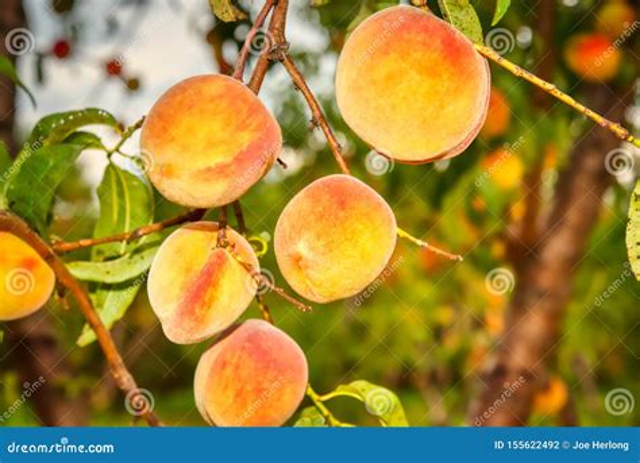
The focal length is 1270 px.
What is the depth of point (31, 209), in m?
0.66
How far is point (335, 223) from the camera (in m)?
0.57
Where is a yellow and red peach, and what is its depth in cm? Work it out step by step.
Pixel: (412, 85)
Edge pixels: (357, 27), (469, 143)
Apparent size = sqrt((469 - 357)^2 + (143 - 27)^2) = 161 px
Real size ≈ 7.2 cm
Distance from the camera = focal length * real size / apparent size = 1270 * 7.2 / 161 = 56.8 cm
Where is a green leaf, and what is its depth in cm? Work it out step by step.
Pixel: (120, 209)
Edge pixels: (108, 258), (128, 172)
Apparent size = sqrt((128 - 108)^2 + (258 - 172)^2) = 88 px
Real size ≈ 4.9 cm
Distance from the camera = focal length * real size / apparent size = 1270 * 4.9 / 88 = 70.7 cm
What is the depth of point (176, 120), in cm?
55.5
